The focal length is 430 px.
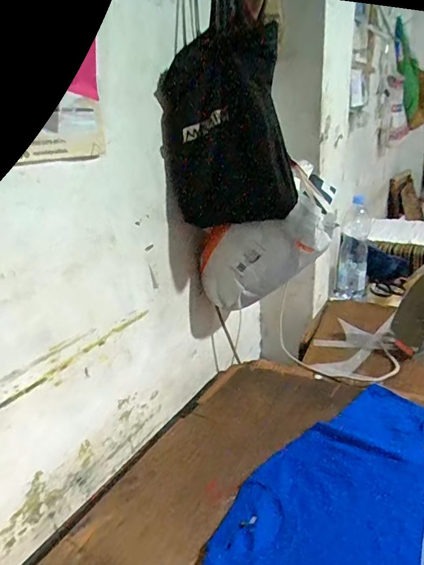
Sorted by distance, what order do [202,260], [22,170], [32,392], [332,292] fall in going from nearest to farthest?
[22,170], [32,392], [202,260], [332,292]

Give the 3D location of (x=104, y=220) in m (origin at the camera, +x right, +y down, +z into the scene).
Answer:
(-0.180, -0.103, 0.724)

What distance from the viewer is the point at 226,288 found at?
975mm

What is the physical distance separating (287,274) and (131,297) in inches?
13.16

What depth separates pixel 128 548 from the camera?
2.103 feet

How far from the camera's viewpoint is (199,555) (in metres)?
0.62

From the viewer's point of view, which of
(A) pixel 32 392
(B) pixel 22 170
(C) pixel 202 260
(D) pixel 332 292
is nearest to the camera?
(B) pixel 22 170

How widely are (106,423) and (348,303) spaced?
872 millimetres

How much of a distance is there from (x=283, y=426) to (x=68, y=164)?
0.63m

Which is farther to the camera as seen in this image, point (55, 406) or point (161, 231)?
point (161, 231)

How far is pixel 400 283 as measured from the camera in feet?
4.97

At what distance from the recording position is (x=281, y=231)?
87.0 centimetres

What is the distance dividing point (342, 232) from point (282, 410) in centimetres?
72.7

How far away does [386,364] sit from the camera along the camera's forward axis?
1.05 metres

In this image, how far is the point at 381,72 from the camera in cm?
229.0

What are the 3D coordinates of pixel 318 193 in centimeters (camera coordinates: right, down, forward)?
(23.0, -19.1, 93.7)

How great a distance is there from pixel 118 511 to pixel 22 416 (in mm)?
212

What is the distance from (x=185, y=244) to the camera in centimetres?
95.5

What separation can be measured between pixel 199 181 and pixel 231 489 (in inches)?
22.94

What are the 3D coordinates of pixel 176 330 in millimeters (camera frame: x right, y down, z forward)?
(-81, 107, 977)

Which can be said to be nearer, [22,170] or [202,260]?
[22,170]

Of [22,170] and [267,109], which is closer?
[22,170]

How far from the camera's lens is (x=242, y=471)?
0.76 meters
